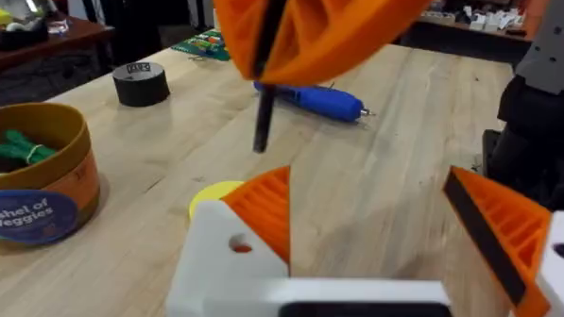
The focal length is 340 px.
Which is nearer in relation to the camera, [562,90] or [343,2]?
[343,2]

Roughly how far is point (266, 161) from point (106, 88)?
0.380 metres

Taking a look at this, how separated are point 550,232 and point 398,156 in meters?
0.376

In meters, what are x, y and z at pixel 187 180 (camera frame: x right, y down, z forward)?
(-0.120, 0.028, 0.439)

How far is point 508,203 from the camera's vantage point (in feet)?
0.421

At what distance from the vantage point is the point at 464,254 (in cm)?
35.5

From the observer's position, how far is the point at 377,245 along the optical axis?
1.186ft

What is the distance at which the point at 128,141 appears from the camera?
507 millimetres

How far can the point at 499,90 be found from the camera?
2.283 ft

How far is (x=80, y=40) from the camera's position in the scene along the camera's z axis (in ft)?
4.002

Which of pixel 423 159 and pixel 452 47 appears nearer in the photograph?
pixel 423 159

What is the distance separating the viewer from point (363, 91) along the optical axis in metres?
0.671

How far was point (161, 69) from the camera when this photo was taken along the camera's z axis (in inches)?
23.86

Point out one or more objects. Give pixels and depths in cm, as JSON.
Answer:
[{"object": "bucket", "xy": [34, 188], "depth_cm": 30.4}]

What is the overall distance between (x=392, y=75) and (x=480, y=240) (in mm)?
663

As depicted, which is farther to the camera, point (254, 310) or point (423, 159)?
point (423, 159)

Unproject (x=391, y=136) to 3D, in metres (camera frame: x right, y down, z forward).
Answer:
(0.172, -0.035, 0.537)

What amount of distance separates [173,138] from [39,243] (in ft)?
0.731
